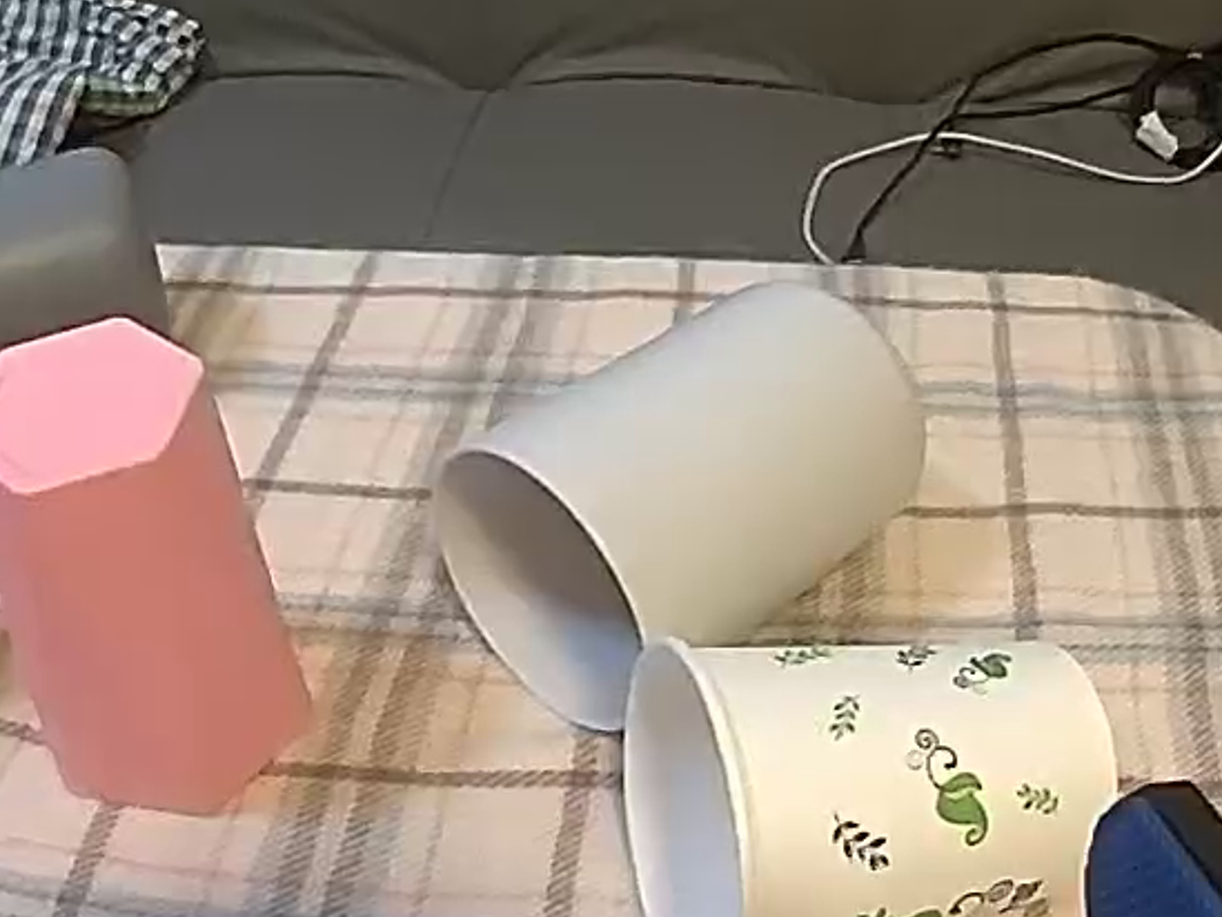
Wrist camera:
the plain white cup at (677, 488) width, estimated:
6 centimetres.
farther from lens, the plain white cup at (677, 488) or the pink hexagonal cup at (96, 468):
The plain white cup.
